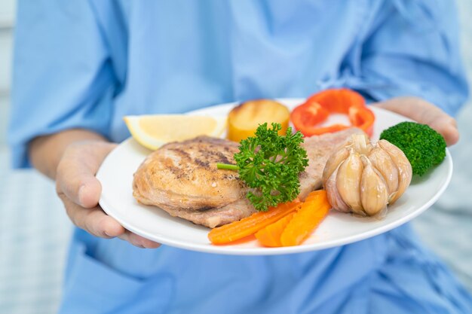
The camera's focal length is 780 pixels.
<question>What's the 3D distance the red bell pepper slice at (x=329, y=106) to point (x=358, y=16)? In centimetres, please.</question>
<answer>10.3 centimeters</answer>
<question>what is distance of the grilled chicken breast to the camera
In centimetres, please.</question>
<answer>53.4 centimeters</answer>
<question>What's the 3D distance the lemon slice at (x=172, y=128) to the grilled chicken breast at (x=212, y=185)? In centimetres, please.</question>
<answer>12.1 centimeters</answer>
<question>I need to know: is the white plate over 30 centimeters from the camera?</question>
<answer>Yes</answer>
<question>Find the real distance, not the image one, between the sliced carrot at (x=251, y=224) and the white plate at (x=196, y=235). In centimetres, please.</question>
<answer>3.7 centimeters</answer>
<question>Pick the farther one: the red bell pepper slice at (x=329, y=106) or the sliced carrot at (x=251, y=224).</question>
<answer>The red bell pepper slice</answer>
